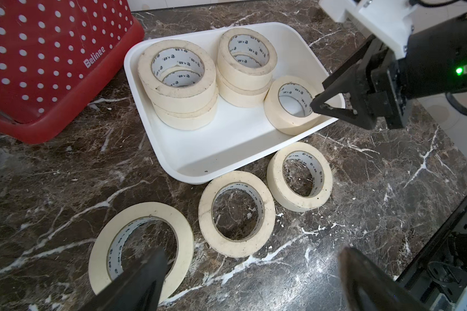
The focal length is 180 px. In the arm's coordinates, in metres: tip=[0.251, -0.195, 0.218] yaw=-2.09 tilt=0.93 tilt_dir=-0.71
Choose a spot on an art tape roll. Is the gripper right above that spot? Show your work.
Art tape roll: at (240, 180)
Where the gripper would land: (221, 248)
Error right in the image ≈ 0.024 m
Error up in the image ≈ 0.090 m
Image right, in the arm's axes = (cos(yaw), sin(yaw)) = (cos(-2.09), sin(-2.09)) = (-0.496, -0.868)
Image up, in the arm's axes = (-sin(yaw), cos(yaw)) = (0.868, -0.496)
Move = error right · image right + error up · image up = 0.024 · (-0.496, -0.868) + 0.090 · (0.868, -0.496) = (0.066, -0.065) m
Target = tip + move = (0.251, -0.195) + (0.066, -0.065) = (0.317, -0.260) m
Length of the move = √(0.066² + (-0.065)²) = 0.093 m
Lined up (within 0.02 m)? 0.093 ≥ 0.02, so no
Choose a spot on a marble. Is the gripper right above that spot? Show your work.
Marble: at (65, 182)
Where the gripper would land: (221, 248)
Error right in the image ≈ -0.226 m
Error up in the image ≈ 0.081 m
Image right, in the arm's axes = (cos(yaw), sin(yaw)) = (cos(-2.09), sin(-2.09)) = (-0.496, -0.868)
Image up, in the arm's axes = (-sin(yaw), cos(yaw)) = (0.868, -0.496)
Move = error right · image right + error up · image up = -0.226 · (-0.496, -0.868) + 0.081 · (0.868, -0.496) = (0.182, 0.156) m
Target = tip + move = (0.251, -0.195) + (0.182, 0.156) = (0.433, -0.039) m
Length of the move = √(0.182² + 0.156²) = 0.240 m
Lined up (within 0.02 m)? 0.240 ≥ 0.02, so no
